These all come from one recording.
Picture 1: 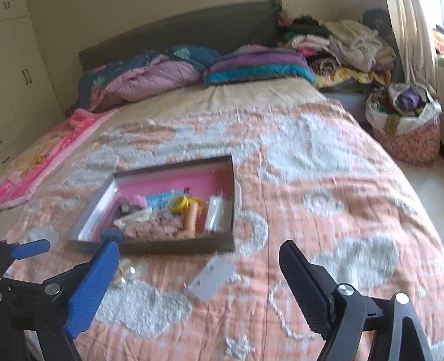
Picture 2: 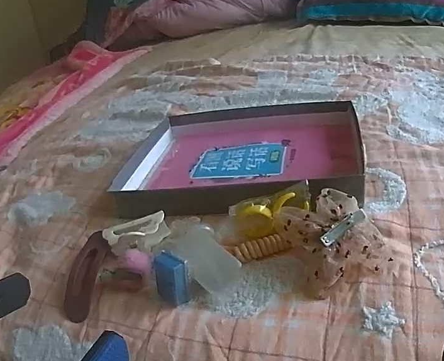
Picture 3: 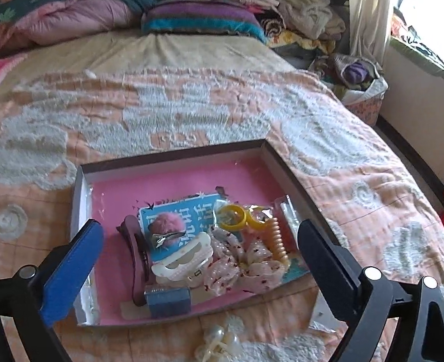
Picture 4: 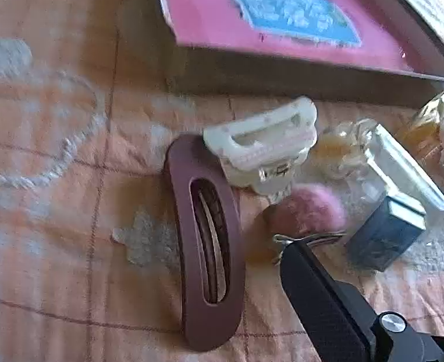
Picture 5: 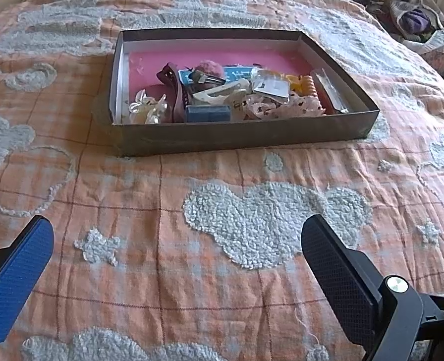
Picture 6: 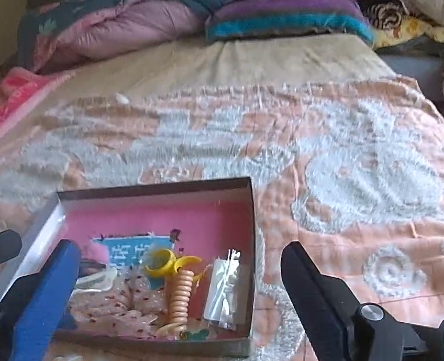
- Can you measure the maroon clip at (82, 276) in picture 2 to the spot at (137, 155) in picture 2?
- Roughly 21.1 cm.
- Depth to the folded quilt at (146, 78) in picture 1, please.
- Roughly 128.3 cm.
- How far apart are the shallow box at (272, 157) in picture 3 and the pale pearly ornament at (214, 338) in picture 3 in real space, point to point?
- Roughly 28.1 cm.
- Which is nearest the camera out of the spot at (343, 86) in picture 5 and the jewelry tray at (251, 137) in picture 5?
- The jewelry tray at (251, 137) in picture 5.
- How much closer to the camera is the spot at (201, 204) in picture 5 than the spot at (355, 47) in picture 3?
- 112.8 cm.
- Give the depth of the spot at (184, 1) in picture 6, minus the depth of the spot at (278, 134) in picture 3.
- 70.4 cm.
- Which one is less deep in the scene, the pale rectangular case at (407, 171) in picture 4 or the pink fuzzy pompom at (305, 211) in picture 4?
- The pink fuzzy pompom.
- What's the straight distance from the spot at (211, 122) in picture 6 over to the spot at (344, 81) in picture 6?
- Roughly 31.1 cm.
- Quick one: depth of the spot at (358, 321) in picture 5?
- Roughly 7.6 cm.
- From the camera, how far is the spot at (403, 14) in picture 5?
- Roughly 124.9 cm.
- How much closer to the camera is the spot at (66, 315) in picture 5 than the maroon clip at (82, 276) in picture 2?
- 19.8 cm.
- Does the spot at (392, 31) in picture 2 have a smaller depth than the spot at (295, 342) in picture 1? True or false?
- False.
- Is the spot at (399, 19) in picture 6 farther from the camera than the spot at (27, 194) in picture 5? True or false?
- True.
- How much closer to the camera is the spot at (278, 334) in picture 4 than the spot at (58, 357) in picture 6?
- 9.6 cm.
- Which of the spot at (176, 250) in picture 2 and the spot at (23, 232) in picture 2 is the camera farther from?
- The spot at (23, 232) in picture 2.
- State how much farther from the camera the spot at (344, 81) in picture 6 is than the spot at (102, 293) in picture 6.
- Roughly 35.2 cm.
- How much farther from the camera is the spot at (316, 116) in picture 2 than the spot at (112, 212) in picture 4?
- 40.6 cm.
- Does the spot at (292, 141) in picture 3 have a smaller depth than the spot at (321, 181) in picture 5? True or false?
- False.
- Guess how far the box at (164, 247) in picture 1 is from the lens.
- Roughly 31.8 cm.
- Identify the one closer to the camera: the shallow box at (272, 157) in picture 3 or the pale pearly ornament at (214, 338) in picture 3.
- The pale pearly ornament.
